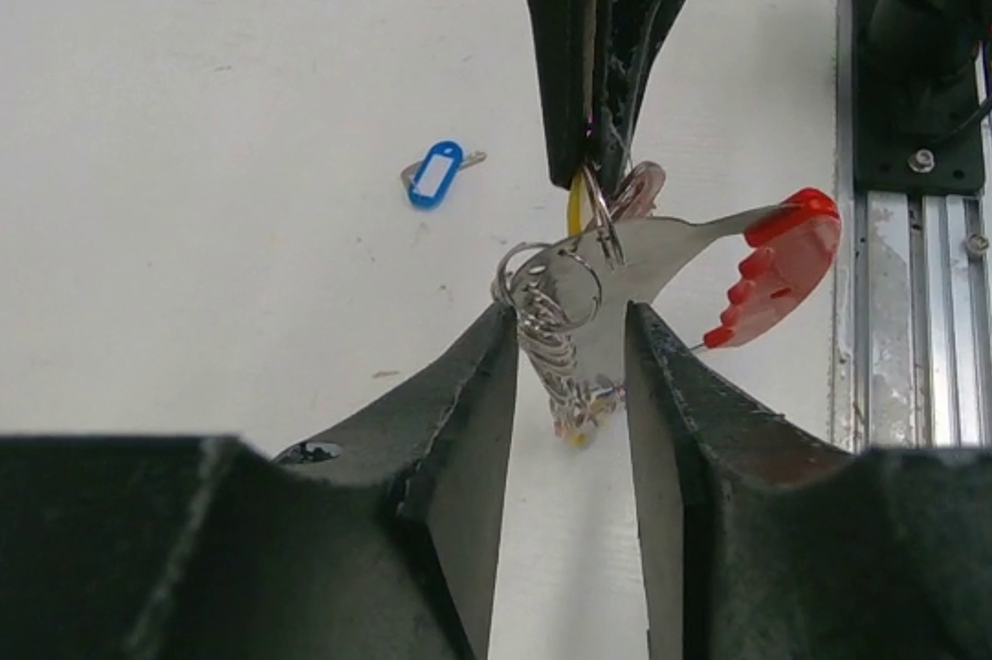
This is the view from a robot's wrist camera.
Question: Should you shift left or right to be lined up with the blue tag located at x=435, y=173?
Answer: left

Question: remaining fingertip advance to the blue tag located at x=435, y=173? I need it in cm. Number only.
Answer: 22.6

